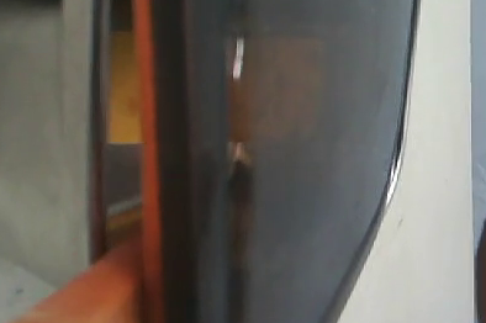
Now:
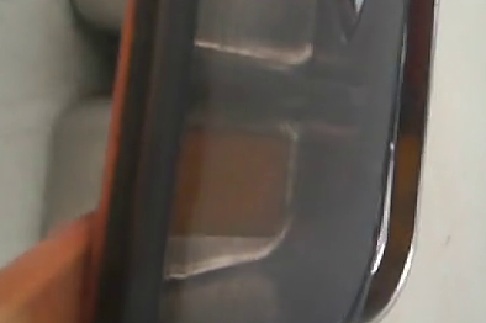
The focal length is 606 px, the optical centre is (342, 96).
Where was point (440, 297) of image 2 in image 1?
[389, 281]
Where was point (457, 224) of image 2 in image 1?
[409, 205]
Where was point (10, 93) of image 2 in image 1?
out of view
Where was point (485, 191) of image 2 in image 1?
[438, 170]
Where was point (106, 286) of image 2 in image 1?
on the gripper
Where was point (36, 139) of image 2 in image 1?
out of view
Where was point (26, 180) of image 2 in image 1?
out of view
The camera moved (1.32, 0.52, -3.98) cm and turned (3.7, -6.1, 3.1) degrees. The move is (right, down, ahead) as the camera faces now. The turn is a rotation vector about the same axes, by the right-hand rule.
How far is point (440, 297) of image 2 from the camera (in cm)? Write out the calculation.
In image 1: (389, 281)
Lens distortion: small
Without the rotation = (389, 281) rotated by (-3.7, 6.1, -3.1) degrees = (468, 323)
Shift in x = 468 - 440 = 28 px
Pixels from centre = 468 - 342 = 126 px
Depth = (focal length * move right - pixels from centre * move ahead) / shift = (606 * 1.32 - 126 * (-3.98)) / 28 = (799.92 - (-501.48)) / 28 = 1301.4 / 28 = 46.5 cm
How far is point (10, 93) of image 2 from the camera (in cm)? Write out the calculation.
In image 1: out of view, so can't triangulate
Depth: about 17.9 cm
